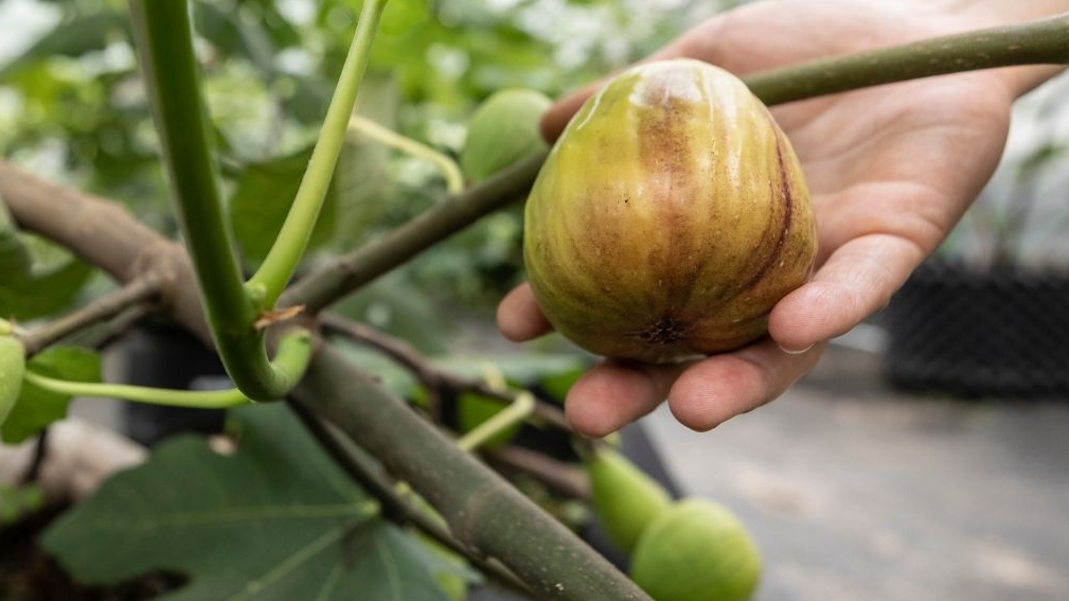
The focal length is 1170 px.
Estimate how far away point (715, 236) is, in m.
0.29
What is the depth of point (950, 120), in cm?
39.3
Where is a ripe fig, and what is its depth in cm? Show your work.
Location: (669, 216)
Opposite edges: (603, 353), (733, 78)
Size in pixels = √((733 - 603)² + (353 - 78)²) = 304 px
True size ≈ 7.8 cm
Depth = focal length × true size / size in pixels = 1170 × 7.8 / 304 = 30.0 cm
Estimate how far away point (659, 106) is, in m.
0.30
